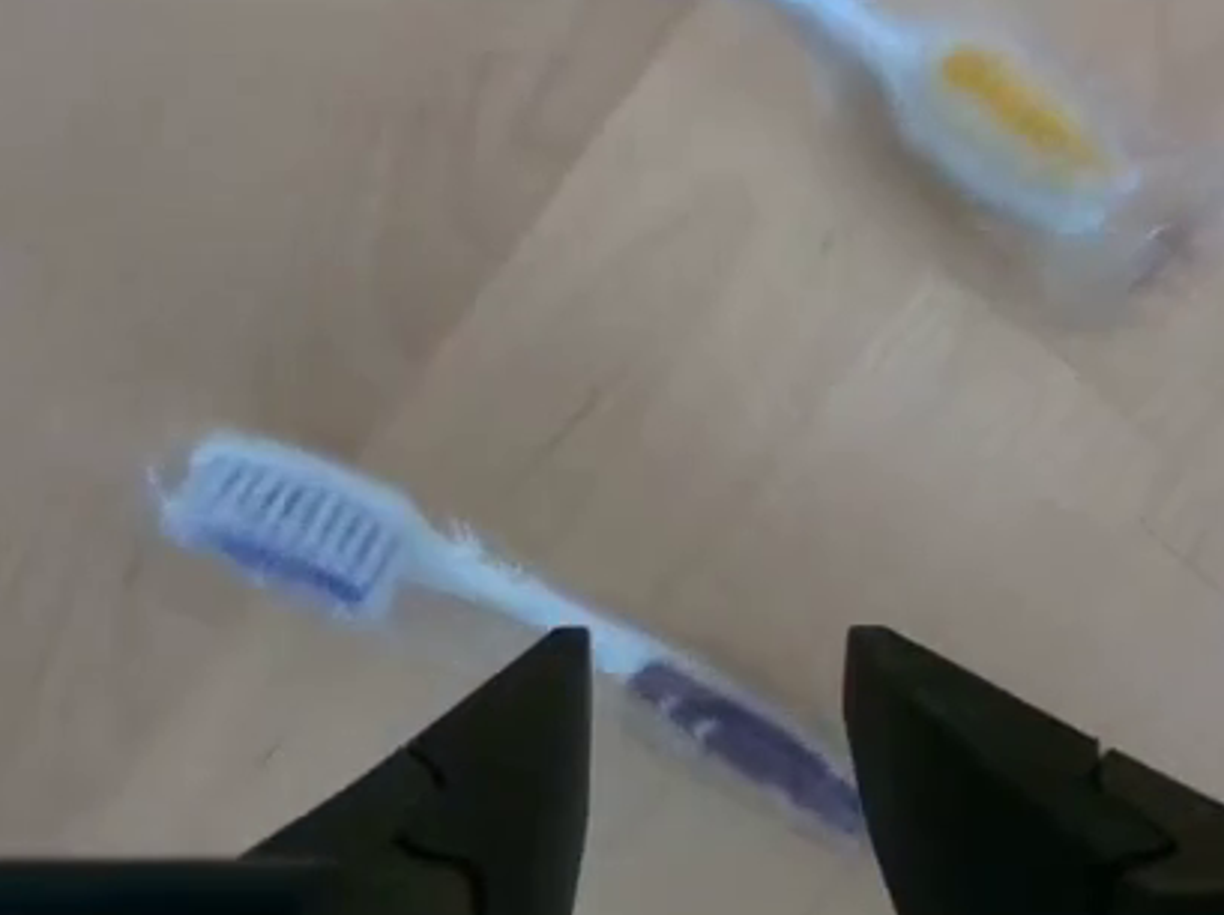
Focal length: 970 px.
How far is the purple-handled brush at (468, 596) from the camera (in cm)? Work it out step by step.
Physical size ≈ 10.3 cm
Edge pixels: (182, 470), (833, 757)
Size in pixels = √((833 - 182)² + (757 - 470)²) = 711 px
Distance from the camera = focal length × physical size / size in pixels = 970 × 10.3 / 711 = 14.1 cm
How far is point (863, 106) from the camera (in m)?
0.133
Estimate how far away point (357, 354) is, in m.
0.136
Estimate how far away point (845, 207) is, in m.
0.135
